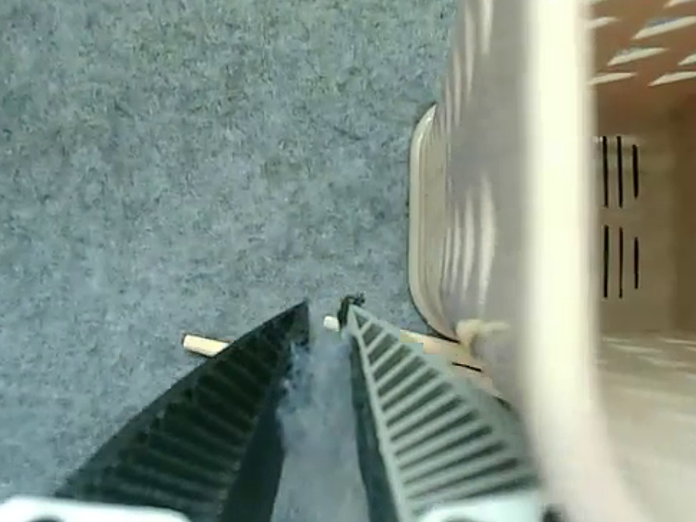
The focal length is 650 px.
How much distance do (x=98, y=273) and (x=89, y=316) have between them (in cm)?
1.3

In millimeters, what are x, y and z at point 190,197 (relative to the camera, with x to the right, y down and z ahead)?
(-47, -19, 192)

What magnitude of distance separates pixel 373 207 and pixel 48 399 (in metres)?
0.111

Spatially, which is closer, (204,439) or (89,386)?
(204,439)

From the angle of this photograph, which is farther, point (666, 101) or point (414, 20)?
point (414, 20)

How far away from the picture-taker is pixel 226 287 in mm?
191

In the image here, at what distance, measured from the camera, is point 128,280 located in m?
0.191

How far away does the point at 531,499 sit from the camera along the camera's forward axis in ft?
0.262

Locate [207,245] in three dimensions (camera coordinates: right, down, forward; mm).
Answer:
(-42, -4, 191)

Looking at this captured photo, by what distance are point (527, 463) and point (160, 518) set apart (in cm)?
4.7

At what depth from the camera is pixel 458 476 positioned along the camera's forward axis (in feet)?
0.285

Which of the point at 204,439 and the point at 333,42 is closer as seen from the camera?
the point at 204,439

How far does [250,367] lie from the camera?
0.383ft

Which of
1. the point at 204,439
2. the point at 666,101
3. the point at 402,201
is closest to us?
the point at 204,439

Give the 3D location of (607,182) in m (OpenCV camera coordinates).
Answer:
(0.073, -0.022, 0.185)

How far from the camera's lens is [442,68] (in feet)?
0.621

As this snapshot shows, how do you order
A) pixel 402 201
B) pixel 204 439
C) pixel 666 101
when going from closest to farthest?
1. pixel 204 439
2. pixel 666 101
3. pixel 402 201

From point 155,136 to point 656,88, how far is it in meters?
0.137

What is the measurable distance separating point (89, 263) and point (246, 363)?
97mm

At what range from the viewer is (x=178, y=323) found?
7.50 inches

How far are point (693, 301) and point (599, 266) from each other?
0.98 inches

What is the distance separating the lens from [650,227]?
183 mm

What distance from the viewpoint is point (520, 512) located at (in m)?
0.077
